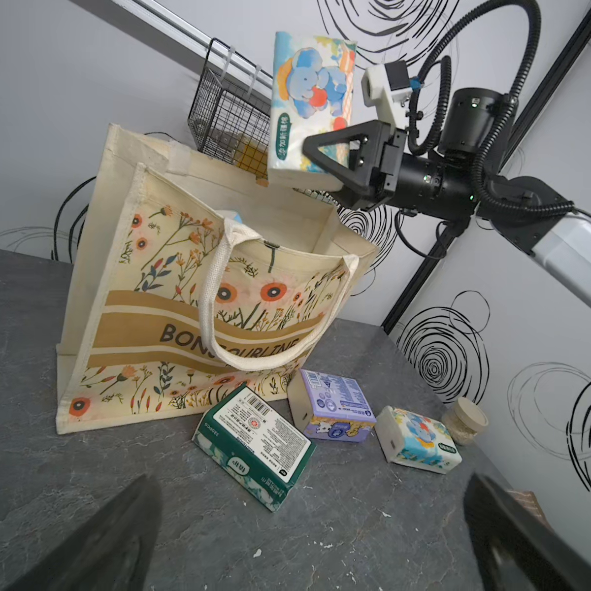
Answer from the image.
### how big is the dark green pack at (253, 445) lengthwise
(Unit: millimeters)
138 mm

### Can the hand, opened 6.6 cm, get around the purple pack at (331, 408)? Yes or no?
no

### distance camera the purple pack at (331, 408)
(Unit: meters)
0.547 m

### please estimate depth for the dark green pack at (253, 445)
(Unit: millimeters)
418 mm

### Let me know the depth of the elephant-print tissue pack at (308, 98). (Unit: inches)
13.6 in

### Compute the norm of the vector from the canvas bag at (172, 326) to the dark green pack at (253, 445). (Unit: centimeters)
17.2 cm

